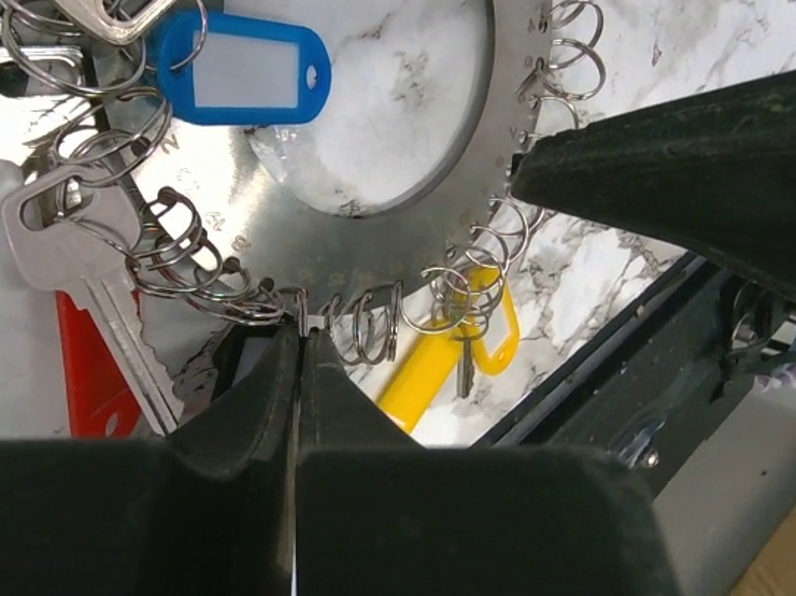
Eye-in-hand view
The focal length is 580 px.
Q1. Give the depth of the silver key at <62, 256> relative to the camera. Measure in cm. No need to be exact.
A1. about 10 centimeters

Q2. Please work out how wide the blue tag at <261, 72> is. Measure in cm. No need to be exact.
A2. about 2 centimeters

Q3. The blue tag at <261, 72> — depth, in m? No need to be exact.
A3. about 0.12 meters

